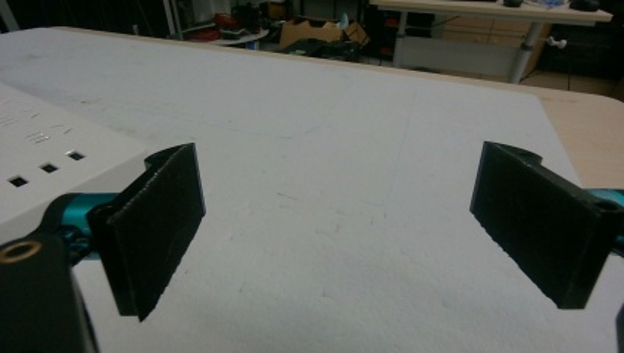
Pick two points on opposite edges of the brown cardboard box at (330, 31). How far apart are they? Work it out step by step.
Actual span ≈ 64.3 cm
Edges: (281, 33), (362, 30)
Span in the image = sqrt((362 - 281)^2 + (33 - 30)^2) = 81 px
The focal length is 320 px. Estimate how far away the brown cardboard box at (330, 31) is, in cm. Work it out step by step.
Depth = focal length * actual span / span in the image = 320 * 64.3 / 81 = 254.0 cm
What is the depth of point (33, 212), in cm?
14.4
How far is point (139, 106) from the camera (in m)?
0.306
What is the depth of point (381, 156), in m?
0.240
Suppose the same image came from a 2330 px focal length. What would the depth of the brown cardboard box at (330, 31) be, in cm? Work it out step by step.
Depth = focal length * actual span / span in the image = 2330 * 64.3 / 81 = 1849.6 cm
